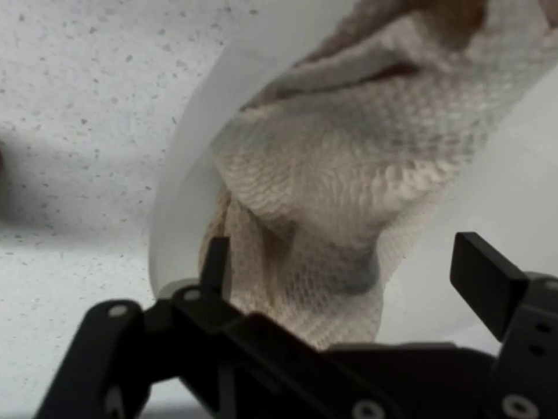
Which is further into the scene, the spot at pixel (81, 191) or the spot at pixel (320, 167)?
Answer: the spot at pixel (81, 191)
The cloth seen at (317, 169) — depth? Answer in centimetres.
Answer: 14 centimetres
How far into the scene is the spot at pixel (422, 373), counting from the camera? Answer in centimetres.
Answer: 9 centimetres
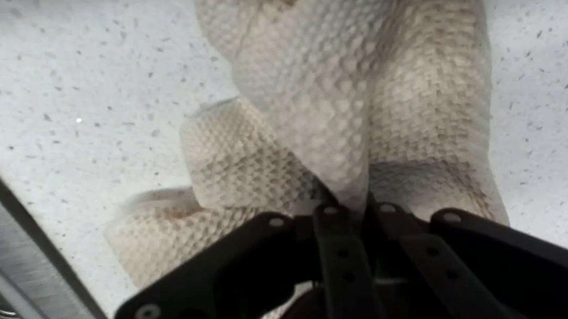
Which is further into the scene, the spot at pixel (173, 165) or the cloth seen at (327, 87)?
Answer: the spot at pixel (173, 165)
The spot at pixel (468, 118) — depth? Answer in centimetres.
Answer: 16 centimetres
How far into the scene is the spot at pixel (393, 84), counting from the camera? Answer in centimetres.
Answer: 15 centimetres
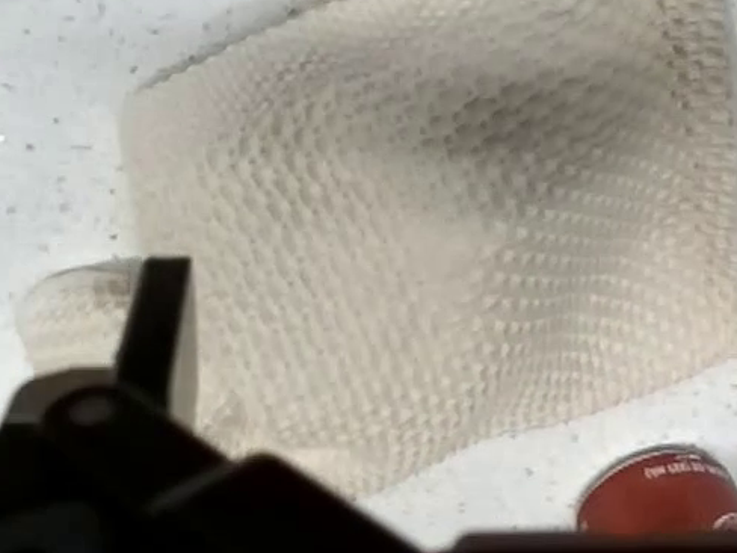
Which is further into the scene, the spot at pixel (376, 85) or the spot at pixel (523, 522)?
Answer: the spot at pixel (523, 522)
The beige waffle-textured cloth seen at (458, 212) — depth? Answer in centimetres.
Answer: 26 centimetres
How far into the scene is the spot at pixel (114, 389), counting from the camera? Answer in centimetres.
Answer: 12 centimetres
